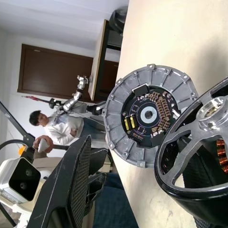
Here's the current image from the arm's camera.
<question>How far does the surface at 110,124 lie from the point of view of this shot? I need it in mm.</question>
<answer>167 mm</answer>
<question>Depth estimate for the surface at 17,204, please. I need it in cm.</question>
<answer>20.5 cm</answer>
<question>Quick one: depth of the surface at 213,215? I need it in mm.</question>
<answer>61 mm</answer>
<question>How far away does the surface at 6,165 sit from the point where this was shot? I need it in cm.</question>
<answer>21.9 cm</answer>
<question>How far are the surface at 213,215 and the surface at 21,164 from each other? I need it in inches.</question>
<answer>8.7 in</answer>
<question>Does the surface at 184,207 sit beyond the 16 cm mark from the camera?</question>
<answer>no</answer>
